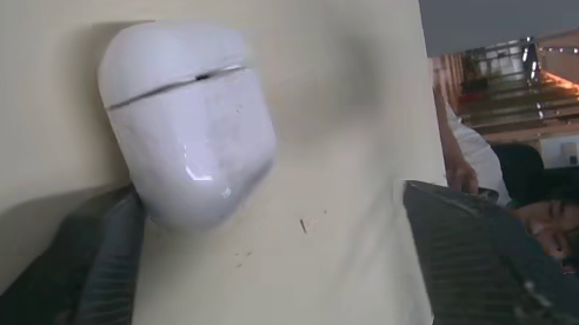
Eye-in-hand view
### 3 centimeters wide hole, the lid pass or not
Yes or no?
Yes.

